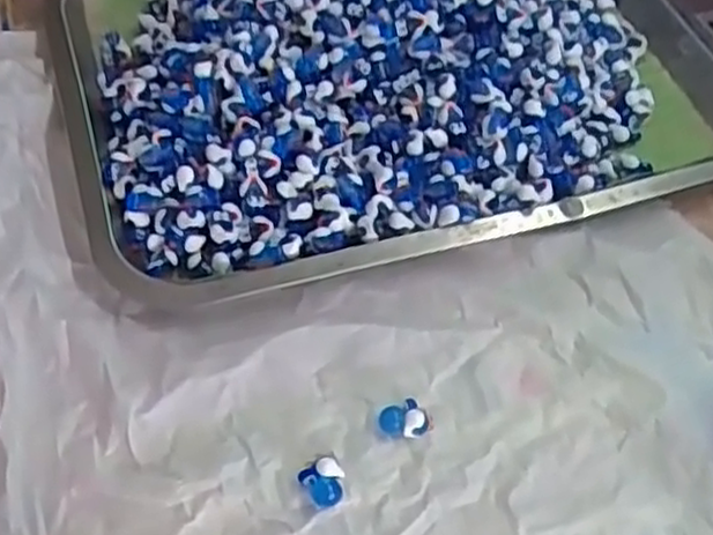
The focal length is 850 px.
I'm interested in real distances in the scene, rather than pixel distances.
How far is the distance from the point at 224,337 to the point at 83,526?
0.320 ft

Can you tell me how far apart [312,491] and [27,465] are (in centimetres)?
11.4

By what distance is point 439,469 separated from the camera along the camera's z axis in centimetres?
34.4

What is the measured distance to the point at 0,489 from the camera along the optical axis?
328mm

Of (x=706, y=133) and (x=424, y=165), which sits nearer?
(x=424, y=165)

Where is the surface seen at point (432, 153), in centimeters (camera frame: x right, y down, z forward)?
(3.7, -5.5, 41.6)

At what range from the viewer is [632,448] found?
35.0 cm

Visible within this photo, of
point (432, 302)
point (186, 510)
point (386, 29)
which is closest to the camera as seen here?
point (186, 510)

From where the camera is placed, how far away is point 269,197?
1.330ft

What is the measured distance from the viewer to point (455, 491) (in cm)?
33.9

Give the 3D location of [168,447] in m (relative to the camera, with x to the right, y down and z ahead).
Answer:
(-0.077, 0.074, 0.345)

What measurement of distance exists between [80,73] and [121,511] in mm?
260

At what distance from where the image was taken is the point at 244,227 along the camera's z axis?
398 mm

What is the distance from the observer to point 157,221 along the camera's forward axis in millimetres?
402

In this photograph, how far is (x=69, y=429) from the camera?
350mm

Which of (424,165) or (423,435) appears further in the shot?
(424,165)

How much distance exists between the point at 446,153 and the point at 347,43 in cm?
8.2

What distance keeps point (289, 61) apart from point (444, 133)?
0.088 m

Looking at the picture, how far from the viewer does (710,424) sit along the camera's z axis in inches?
14.05

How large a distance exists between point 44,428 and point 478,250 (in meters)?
0.209

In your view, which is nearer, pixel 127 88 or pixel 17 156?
pixel 17 156

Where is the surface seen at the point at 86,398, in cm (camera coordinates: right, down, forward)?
(-11.4, 5.5, 35.7)

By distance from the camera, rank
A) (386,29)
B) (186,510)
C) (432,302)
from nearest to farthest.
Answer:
(186,510) < (432,302) < (386,29)
